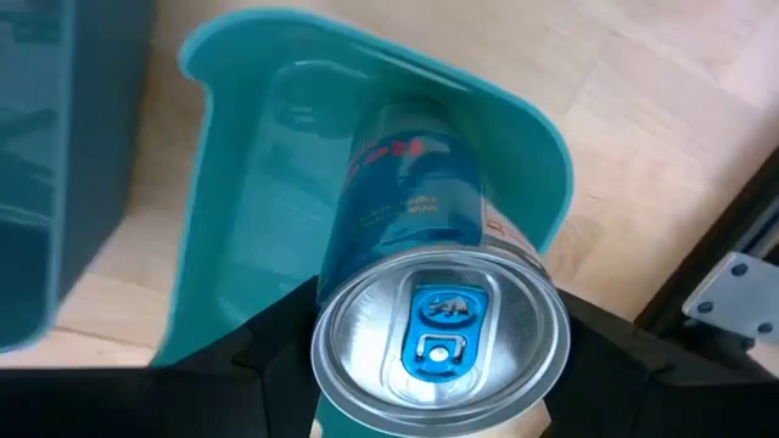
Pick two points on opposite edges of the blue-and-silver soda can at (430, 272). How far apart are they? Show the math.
True size ~ 4.6 cm
Endpoints: (312, 345), (509, 224)
Size in pixels = sqrt((509 - 312)**2 + (345 - 224)**2) = 231 px
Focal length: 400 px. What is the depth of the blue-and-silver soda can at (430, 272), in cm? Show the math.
Distance from the camera = focal length * true size / size in pixels = 400 * 4.6 / 231 = 8.0 cm
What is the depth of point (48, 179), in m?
0.203
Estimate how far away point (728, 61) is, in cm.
21.1
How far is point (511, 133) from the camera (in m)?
0.157
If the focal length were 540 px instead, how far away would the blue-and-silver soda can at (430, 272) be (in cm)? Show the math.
Distance from the camera = focal length * true size / size in pixels = 540 * 4.6 / 231 = 10.8 cm
